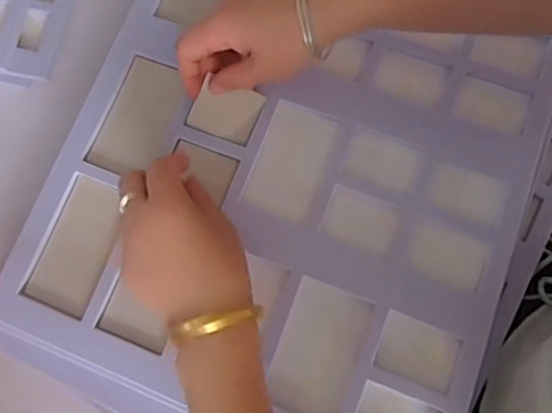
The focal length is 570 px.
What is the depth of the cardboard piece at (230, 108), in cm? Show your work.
Edge pixels: (195, 99), (255, 121)
Real size: about 5.1 cm
Size in pixels = sqrt((255 - 195)^2 + (121 - 99)^2) = 64 px
Depth = focal length * real size / size in pixels = 570 * 5.1 / 64 = 45.4 cm
